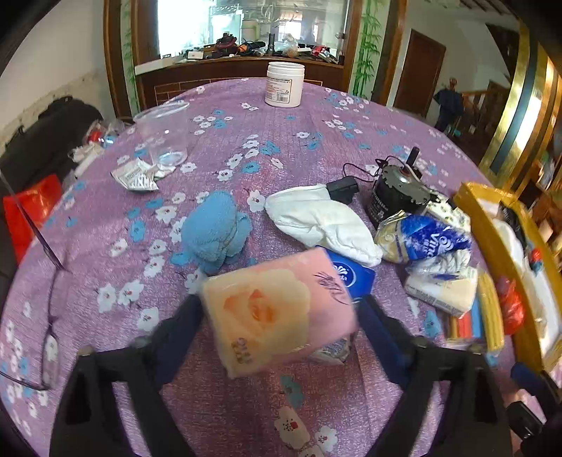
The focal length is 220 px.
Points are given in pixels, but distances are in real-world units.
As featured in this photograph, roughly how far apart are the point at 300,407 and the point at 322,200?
150 mm

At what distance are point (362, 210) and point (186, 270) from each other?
0.604ft

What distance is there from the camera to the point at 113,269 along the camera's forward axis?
15.2 cm

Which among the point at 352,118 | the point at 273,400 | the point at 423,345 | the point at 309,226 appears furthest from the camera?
the point at 352,118

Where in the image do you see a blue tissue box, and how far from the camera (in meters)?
(351, 278), 0.142 meters

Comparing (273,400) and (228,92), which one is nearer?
(273,400)

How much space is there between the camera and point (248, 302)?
10.3 cm

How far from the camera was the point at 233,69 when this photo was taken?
0.858m

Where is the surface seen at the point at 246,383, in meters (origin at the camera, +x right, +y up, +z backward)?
(-0.021, -0.093, -0.113)

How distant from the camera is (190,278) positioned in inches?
6.09

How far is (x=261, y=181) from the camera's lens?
227 mm

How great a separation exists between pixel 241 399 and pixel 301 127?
40.2 cm

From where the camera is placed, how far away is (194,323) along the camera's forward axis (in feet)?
0.304

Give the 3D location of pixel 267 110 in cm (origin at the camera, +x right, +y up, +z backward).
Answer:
(-2.8, 27.2, -41.0)

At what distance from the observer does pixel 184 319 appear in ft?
0.290

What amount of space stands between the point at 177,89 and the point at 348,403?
1414mm

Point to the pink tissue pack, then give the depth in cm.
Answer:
(277,316), 10.1 cm

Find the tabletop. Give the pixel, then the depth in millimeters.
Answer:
(246, 141), 295 millimeters

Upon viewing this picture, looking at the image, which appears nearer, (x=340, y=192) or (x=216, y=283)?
(x=216, y=283)

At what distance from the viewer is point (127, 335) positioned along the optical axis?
0.120 m
